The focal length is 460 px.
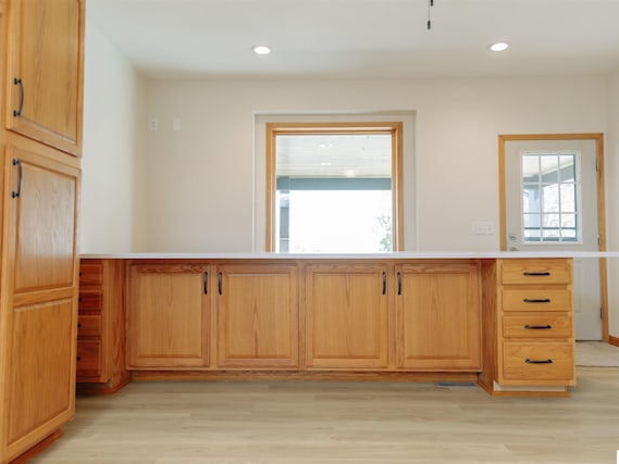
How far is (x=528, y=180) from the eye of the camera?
14.2ft

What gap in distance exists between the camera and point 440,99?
4.32m

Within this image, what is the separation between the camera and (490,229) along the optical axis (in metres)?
4.24

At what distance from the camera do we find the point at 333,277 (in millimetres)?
2892

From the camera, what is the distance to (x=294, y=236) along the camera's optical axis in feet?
30.7

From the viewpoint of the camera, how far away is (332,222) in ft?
31.5

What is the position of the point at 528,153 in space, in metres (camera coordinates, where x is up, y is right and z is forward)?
(0.74, 2.06, 4.30)

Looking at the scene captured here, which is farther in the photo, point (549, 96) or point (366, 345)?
point (549, 96)

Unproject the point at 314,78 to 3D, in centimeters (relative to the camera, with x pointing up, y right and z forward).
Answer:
(145, 5, 435)

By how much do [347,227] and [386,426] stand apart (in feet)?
24.8

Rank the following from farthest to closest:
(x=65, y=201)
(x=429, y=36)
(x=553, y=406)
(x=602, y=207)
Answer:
(x=602, y=207) → (x=429, y=36) → (x=553, y=406) → (x=65, y=201)

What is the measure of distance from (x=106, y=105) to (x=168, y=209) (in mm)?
1123

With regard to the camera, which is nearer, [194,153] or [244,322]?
[244,322]

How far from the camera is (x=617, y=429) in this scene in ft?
7.03

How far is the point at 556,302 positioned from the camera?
260 centimetres

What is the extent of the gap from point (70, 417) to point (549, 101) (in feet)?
14.7

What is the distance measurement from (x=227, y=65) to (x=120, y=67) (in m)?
0.88

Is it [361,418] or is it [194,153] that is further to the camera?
[194,153]

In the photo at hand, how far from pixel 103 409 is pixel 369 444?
4.75ft

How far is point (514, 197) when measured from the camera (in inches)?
168

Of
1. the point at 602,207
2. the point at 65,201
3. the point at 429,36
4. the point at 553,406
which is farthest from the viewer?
the point at 602,207

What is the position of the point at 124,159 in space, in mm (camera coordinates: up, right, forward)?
(613, -1554, 3921)

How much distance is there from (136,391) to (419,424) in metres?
1.67
